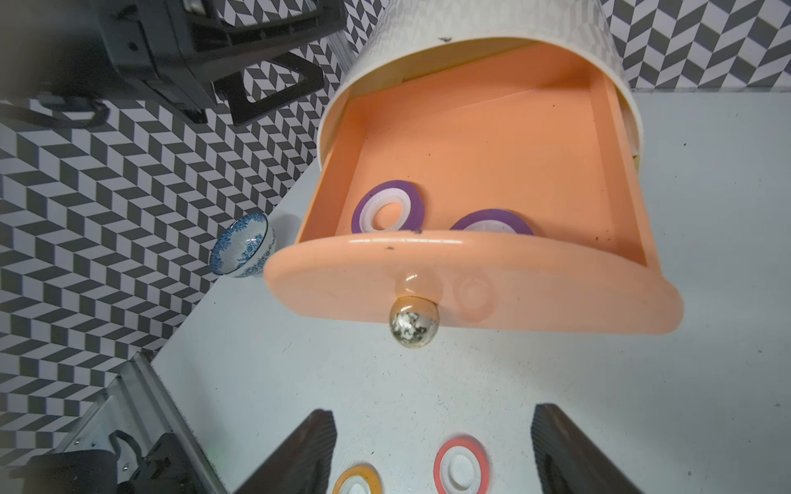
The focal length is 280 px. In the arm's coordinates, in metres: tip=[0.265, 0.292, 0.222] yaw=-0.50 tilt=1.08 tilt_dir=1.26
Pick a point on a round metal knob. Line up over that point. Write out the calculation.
Round metal knob: at (412, 320)
Spot straight below the gripper: (491, 441)
Gap right in the picture ≈ -0.006 m
Gap up in the picture ≈ 0.033 m
Picture right, in the arm's axes = (cos(yaw), sin(yaw)) = (cos(-0.50), sin(-0.50)) = (0.878, -0.479)
Picture up, in the arm's axes = (-sin(yaw), cos(yaw)) = (0.479, 0.878)
Move = gap right * picture right + gap up * picture up = -0.006 * (0.878, -0.479) + 0.033 * (0.479, 0.878) = (0.011, 0.032) m
Goal = tip + move = (0.265, 0.292) + (0.011, 0.032) = (0.276, 0.324) m
Distance to move = sqrt(0.011^2 + 0.032^2) = 0.034 m
Lined up before moving (within 0.02 m)? 0.034 >= 0.02, so no
